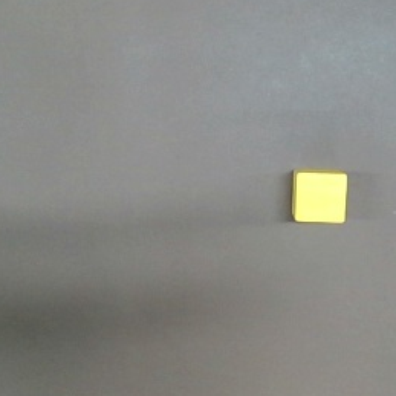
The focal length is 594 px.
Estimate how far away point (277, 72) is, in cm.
61.8
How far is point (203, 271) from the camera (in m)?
0.653
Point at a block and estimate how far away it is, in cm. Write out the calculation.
Location: (320, 196)
Edge pixels: (293, 195), (348, 198)
Apparent size = √((348 − 293)² + (198 − 195)²) = 55 px
Physical size ≈ 5.5 cm
Depth = focal length × physical size / apparent size = 594 × 5.5 / 55 = 59.4 cm
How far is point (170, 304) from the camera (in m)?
0.658
